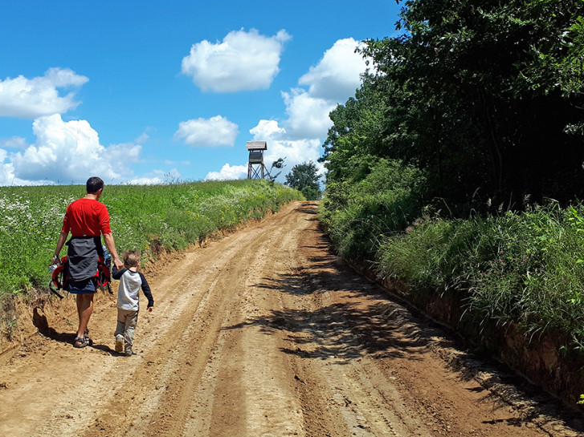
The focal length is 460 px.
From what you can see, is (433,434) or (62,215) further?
(62,215)

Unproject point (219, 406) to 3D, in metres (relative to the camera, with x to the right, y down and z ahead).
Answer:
(-0.69, 1.80, 4.39)

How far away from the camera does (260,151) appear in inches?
2228

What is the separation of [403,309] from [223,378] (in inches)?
153

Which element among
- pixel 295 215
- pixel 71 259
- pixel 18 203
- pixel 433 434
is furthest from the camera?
pixel 295 215

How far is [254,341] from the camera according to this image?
6302 millimetres

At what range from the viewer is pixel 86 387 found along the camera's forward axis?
4.71m

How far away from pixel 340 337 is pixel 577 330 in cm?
308

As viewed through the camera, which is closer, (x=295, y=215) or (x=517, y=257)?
(x=517, y=257)

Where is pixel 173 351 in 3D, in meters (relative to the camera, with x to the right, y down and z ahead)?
(-1.53, 1.73, 5.92)

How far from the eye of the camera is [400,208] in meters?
12.5

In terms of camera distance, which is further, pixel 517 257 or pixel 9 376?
pixel 517 257

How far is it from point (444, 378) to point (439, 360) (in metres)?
0.55

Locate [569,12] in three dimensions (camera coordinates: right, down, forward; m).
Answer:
(4.62, -3.45, 8.03)

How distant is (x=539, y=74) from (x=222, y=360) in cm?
641

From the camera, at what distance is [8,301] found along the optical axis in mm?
5737

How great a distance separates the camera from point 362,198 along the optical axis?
18942 millimetres

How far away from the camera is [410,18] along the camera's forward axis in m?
10.2

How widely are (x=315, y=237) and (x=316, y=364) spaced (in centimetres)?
1422

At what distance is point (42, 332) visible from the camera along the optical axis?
611 cm

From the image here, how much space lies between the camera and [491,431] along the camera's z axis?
4114 millimetres

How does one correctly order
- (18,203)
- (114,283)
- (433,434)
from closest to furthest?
1. (433,434)
2. (114,283)
3. (18,203)

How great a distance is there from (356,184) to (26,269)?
60.4 ft
